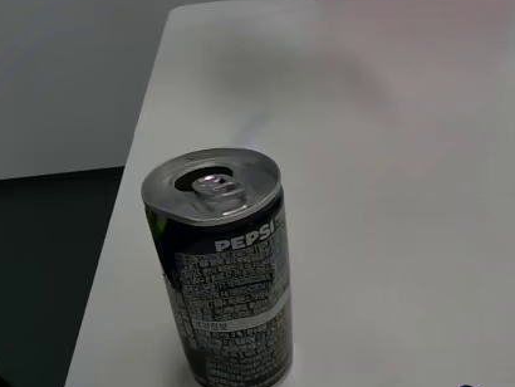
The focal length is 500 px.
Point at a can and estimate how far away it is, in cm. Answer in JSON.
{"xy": [221, 272], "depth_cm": 17.7}
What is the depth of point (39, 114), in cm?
169.3
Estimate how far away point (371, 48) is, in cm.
59.0
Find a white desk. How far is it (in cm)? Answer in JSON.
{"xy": [401, 112], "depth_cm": 45.1}
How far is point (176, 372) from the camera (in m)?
0.237
